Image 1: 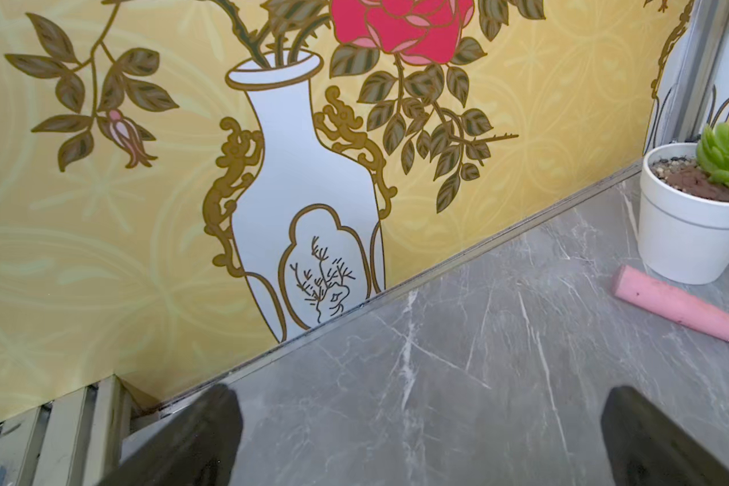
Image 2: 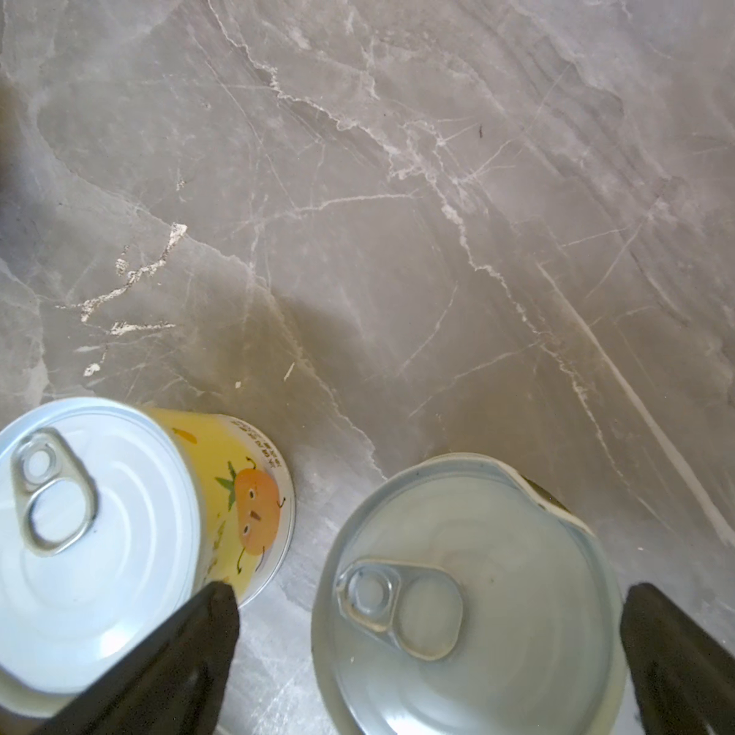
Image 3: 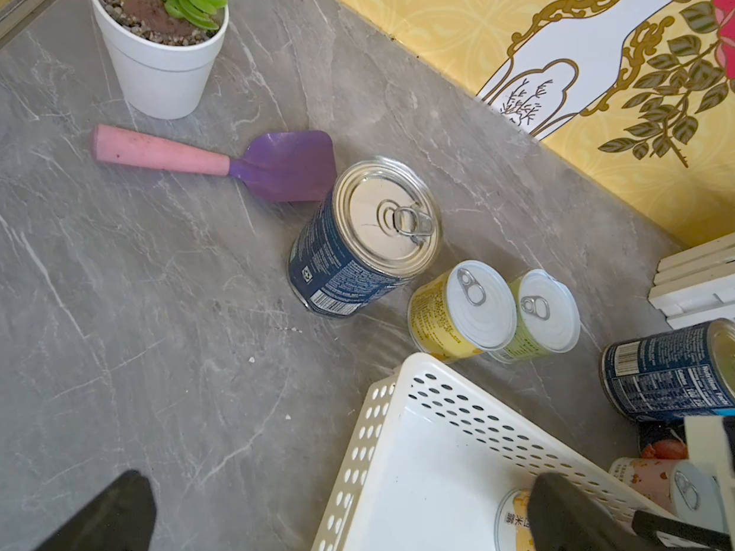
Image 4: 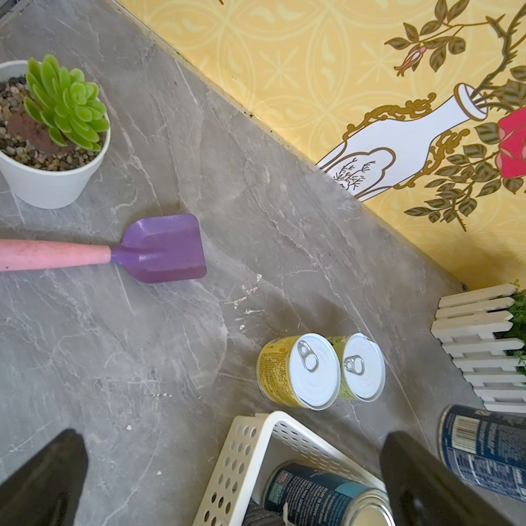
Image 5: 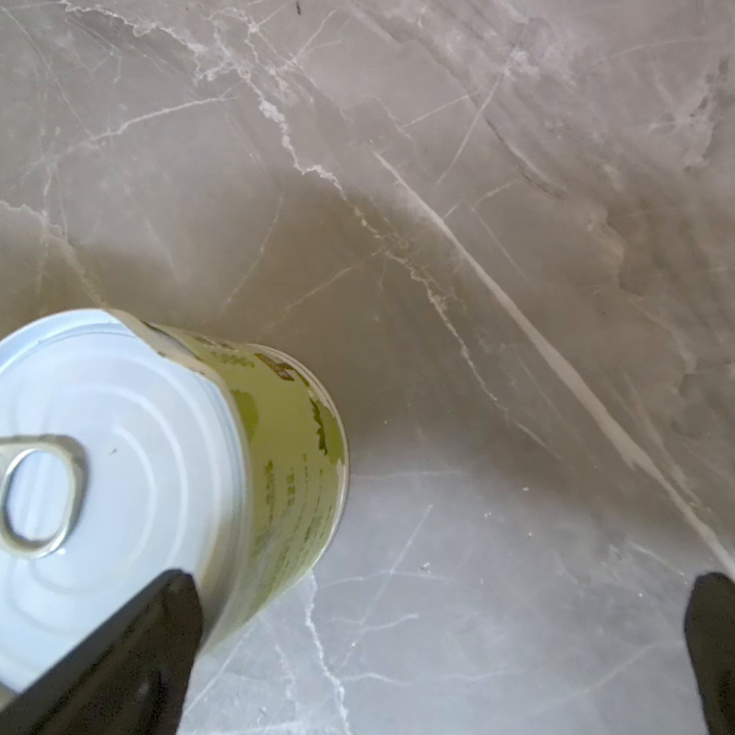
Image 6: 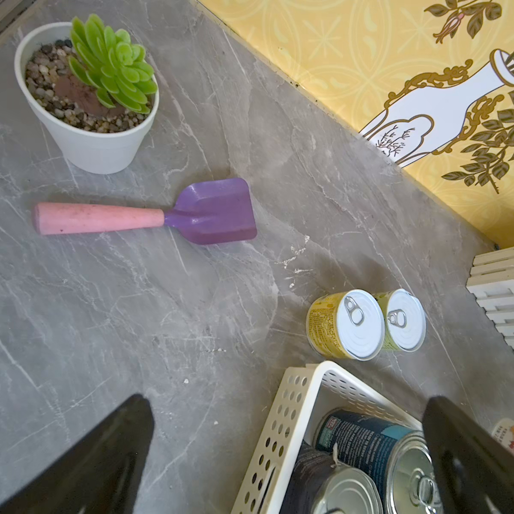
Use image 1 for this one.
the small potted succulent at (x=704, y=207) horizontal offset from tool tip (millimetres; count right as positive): 213
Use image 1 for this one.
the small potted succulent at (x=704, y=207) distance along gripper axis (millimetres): 184
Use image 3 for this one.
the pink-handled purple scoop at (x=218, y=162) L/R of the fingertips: left
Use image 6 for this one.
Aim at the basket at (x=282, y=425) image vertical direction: down
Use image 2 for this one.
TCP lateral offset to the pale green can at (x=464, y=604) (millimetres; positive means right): 9
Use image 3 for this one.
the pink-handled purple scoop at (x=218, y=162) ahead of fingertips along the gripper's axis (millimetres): 277
